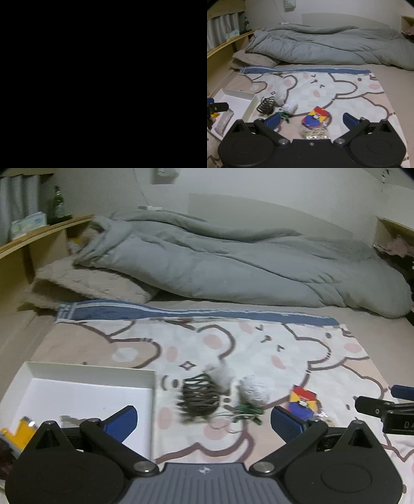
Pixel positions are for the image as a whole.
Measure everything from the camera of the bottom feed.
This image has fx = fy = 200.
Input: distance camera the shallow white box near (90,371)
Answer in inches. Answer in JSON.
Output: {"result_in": 13.9}
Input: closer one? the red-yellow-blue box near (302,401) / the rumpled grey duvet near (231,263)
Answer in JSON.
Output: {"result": "red-yellow-blue box"}
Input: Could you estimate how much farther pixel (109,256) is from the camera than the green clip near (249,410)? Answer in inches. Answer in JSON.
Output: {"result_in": 8.2}
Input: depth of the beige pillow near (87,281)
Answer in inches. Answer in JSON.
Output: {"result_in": 21.4}
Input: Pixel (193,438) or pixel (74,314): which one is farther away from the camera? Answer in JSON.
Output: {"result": "pixel (74,314)"}
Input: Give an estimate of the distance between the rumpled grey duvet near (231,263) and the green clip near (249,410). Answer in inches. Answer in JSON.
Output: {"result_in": 22.4}
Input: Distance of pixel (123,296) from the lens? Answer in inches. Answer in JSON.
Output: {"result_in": 23.5}
